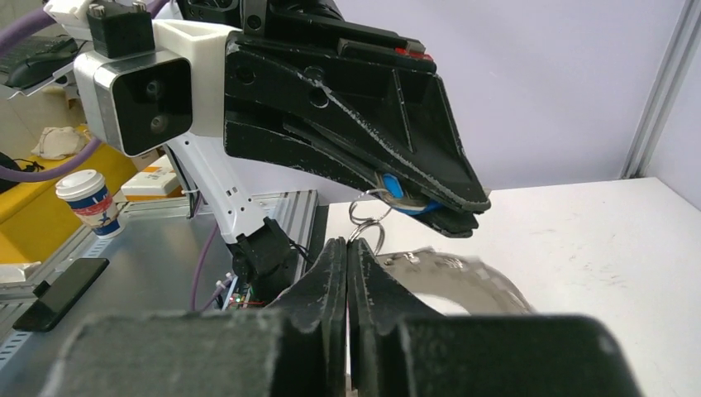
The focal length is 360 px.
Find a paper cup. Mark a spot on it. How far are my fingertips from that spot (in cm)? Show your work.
Where the fingertips would meet: pixel (348, 244), depth: about 14.9 cm
Paper cup: pixel (81, 189), depth: about 74.3 cm
Forward = object depth - fingertip depth = 74.3 - 14.9 = 59.4 cm
Right of the fingertips: about -56.6 cm
Down from the fingertips: about -4.3 cm
Straight-line distance = sqrt(forward^2 + right^2 + down^2) = sqrt(59.4^2 + (-56.6)^2 + (-4.3)^2) = 82.2 cm
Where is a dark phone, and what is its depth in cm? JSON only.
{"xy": [59, 295], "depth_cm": 66.4}
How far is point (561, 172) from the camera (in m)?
0.816
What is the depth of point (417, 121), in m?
0.180
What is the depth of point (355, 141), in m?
0.156
